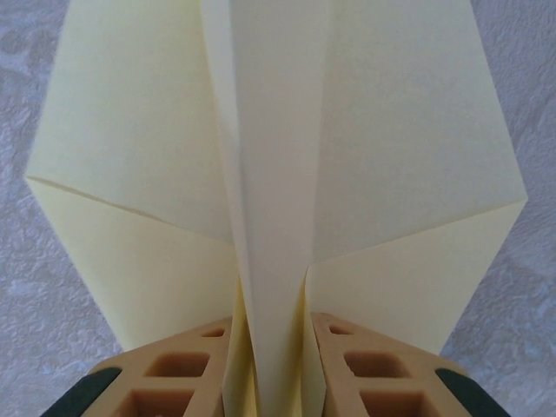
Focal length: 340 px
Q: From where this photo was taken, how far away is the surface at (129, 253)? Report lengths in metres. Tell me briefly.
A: In this image, the depth of the surface at (129, 253) is roughly 0.097m.
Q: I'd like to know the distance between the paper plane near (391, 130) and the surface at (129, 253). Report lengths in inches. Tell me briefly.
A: The Euclidean distance from the paper plane near (391, 130) to the surface at (129, 253) measures 3.1in.
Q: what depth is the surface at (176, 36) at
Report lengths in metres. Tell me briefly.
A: The estimated depth of the surface at (176, 36) from the camera is 0.096m.
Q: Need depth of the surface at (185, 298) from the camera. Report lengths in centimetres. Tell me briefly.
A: In this image, the depth of the surface at (185, 298) is roughly 9.6cm.
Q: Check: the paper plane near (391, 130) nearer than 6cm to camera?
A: no
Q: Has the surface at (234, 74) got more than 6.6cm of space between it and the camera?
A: yes
